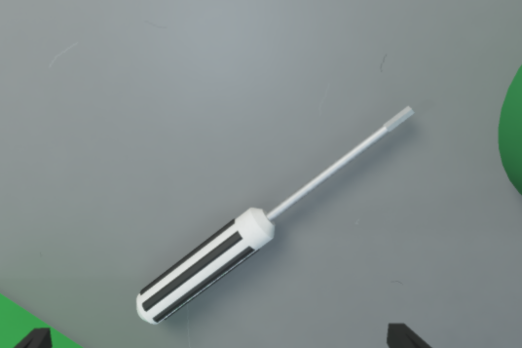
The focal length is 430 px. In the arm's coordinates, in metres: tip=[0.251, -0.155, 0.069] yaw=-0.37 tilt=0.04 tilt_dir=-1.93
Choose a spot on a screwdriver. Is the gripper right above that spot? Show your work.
Screwdriver: pixel (236, 242)
Going straight down, the gripper lands at: (217, 242)
Offset right in the picture ≈ 0.006 m
Offset up in the picture ≈ 0.001 m
Picture right, in the arm's axes = (cos(yaw), sin(yaw)) = (cos(-0.37), sin(-0.37)) = (0.932, -0.362)
Picture up, in the arm's axes = (-sin(yaw), cos(yaw)) = (0.362, 0.932)
Move = offset right * picture right + offset up * picture up = 0.006 * (0.932, -0.362) + 0.001 * (0.362, 0.932) = (0.006, -0.001) m
New position = tip + move = (0.251, -0.155) + (0.006, -0.001) = (0.257, -0.156) m
Length of the move = sqrt(0.006^2 + (-0.001)^2) = 0.006 m
Lined up (within 0.02 m)? 0.006 < 0.02, so yes
